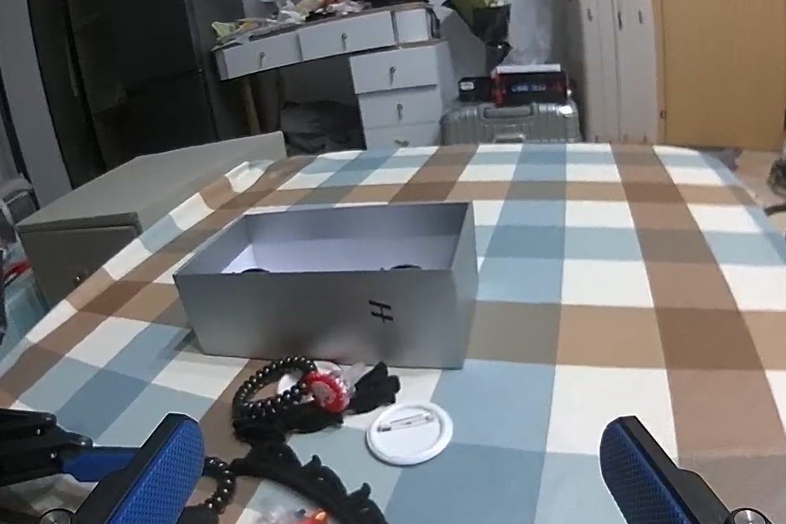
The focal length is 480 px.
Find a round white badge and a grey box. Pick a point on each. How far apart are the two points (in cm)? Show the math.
Round white badge: at (411, 432), depth ≈ 22.6 cm
Grey box: at (329, 296), depth ≈ 25.9 cm
Gap across the image ≈ 7.9 cm
Depth gap = 25.9 − 22.6 = 3.3 cm
Total distance = √(gap across the image² + depth gap²) = √(7.9² + 3.3²) = 8.6 cm
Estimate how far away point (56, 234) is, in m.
0.603
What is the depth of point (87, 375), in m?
0.305
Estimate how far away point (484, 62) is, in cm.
196.2
